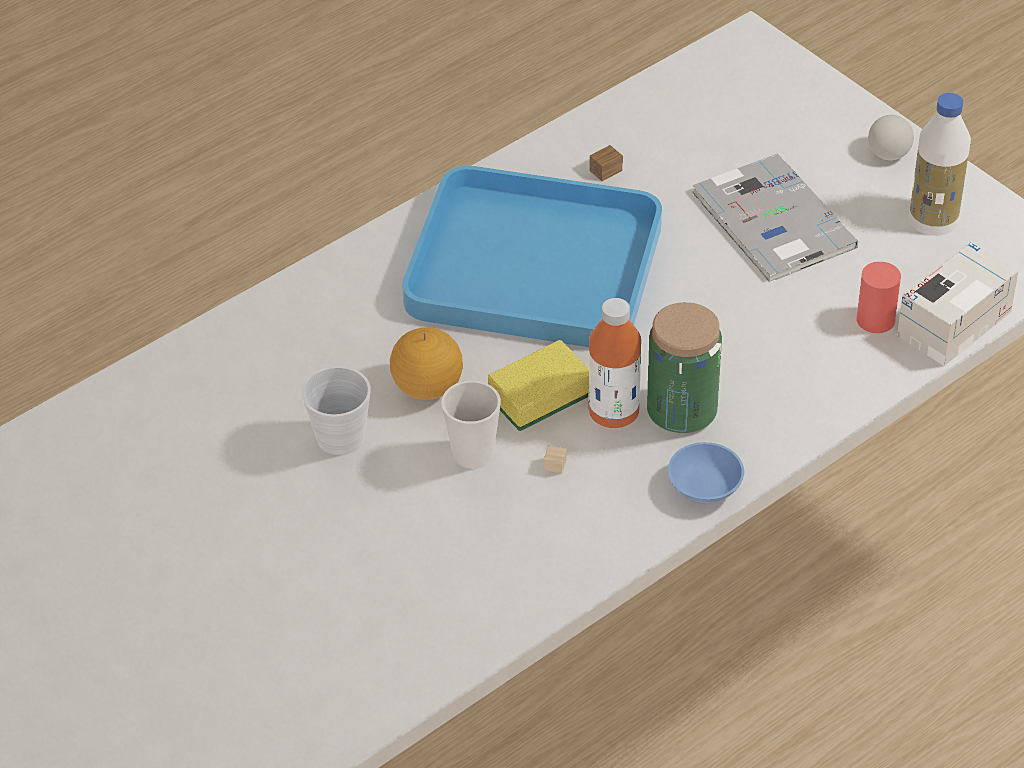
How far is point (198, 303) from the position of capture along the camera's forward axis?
3864mm

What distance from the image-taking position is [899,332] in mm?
2939

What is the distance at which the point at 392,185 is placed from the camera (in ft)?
13.263

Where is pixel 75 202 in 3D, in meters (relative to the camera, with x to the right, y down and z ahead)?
(-0.698, -0.290, 4.027)

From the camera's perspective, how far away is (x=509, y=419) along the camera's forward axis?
112.61 inches

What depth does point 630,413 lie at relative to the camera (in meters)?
2.844

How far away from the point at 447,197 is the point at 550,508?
521mm

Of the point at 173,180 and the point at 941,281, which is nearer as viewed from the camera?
the point at 941,281

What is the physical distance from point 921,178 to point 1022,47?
133.8cm

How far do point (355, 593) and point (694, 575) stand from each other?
89.1 cm

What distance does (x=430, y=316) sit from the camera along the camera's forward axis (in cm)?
296.7

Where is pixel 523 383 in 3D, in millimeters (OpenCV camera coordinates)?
(13, -1, 2851)

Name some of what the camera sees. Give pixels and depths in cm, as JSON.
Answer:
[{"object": "block", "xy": [606, 163], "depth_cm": 312.5}, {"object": "cylinder", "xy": [878, 297], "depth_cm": 290.7}]

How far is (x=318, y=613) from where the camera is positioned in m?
2.676

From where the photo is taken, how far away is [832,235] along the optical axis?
3048 mm

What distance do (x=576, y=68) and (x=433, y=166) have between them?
0.339 meters

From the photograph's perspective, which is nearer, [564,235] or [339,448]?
[339,448]

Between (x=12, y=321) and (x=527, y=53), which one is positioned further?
(x=527, y=53)
